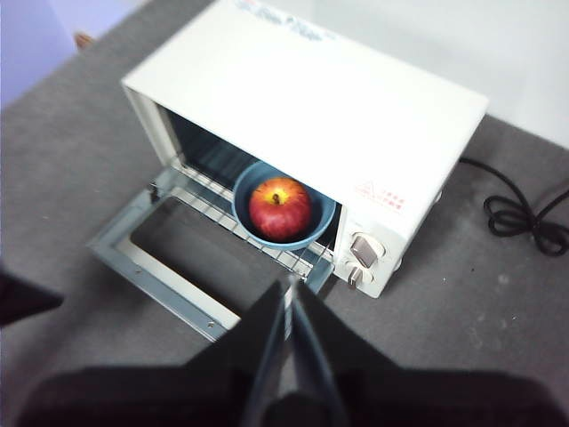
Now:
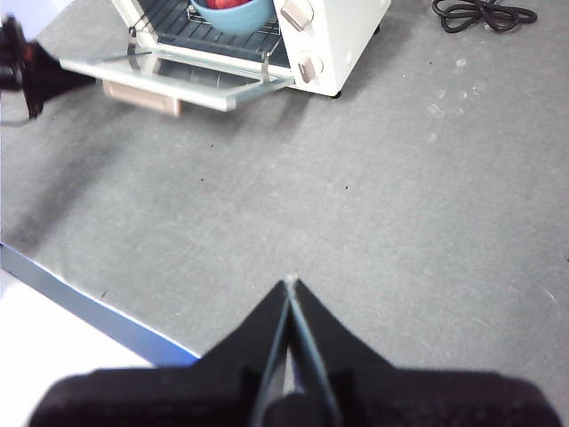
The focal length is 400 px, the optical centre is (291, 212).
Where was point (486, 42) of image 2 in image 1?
[531, 259]
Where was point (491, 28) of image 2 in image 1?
[537, 245]
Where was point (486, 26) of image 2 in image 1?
[532, 238]
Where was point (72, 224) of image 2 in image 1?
hidden
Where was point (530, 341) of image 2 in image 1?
out of view
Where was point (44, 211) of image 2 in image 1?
[21, 356]
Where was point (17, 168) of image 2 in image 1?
out of view
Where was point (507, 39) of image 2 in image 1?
[551, 262]
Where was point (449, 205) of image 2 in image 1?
out of view
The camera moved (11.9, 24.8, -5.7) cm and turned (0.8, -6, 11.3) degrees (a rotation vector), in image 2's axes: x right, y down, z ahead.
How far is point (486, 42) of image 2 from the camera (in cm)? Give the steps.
In image 1: (531, 259)
Lens distortion: small
With the camera's turn undone = (531, 259) rotated by (-0.8, 6, -11.3) degrees = (598, 212)
Parallax in y = 212 - 42 = 170 px
Pixels from centre = 212 - 212 = 0 px
Depth = (focal length * move down - pixels from centre * move ahead) / parallax = (400 * 24.8 - 0 * (-5.7)) / 170 = (9920 - 0) / 170 = 9920 / 170 = 58.4 cm
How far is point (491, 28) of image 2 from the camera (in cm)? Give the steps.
In image 1: (537, 245)
Lens distortion: small
With the camera's turn undone = (537, 245) rotated by (-0.8, 6, -11.3) degrees = (601, 196)
Parallax in y = 196 - 28 = 168 px
Pixels from centre = 196 - 212 = -16 px
Depth = (focal length * move down - pixels from centre * move ahead) / parallax = (400 * 24.8 - (-16) * (-5.7)) / 168 = (9920 - 91.2) / 168 = 9828.8 / 168 = 58.5 cm
